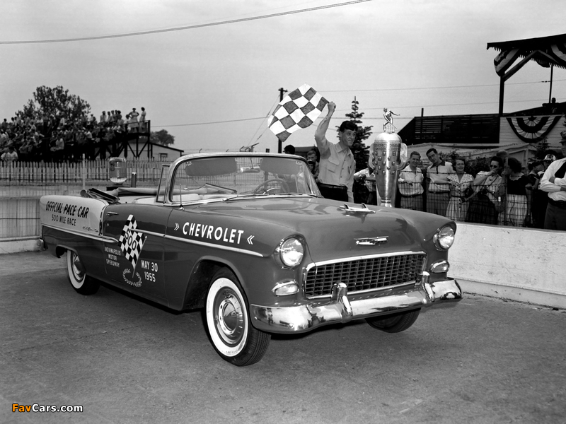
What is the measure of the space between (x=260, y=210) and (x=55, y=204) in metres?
3.26

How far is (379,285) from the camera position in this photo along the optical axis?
4020 mm

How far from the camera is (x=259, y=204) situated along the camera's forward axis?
457 centimetres

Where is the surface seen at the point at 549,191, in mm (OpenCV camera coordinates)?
(3003, -227, 6527)

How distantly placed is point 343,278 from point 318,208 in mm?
744

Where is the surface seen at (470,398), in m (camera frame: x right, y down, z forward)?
(1.08, 1.08, 3.35)

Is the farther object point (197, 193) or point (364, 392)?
point (197, 193)

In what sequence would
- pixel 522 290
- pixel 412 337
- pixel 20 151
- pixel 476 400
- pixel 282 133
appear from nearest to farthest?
pixel 476 400 → pixel 412 337 → pixel 522 290 → pixel 282 133 → pixel 20 151

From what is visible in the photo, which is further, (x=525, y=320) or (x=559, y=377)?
(x=525, y=320)

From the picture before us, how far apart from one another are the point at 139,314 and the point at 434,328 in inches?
104

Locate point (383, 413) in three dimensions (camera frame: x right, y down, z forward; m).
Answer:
(0.54, 1.09, 3.14)

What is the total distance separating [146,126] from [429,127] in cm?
1388

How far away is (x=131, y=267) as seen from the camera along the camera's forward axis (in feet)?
16.1

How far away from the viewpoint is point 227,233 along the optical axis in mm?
3877

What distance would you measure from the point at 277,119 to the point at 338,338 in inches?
147

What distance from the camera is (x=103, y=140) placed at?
2748 centimetres

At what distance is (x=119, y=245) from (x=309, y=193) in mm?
1729

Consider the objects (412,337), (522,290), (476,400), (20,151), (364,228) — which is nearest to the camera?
(476,400)

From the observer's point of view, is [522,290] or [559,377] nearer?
[559,377]

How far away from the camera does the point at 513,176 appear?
302 inches

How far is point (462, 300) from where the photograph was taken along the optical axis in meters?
6.01

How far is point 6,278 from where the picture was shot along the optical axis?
22.4ft

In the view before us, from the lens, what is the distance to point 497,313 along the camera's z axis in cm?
549
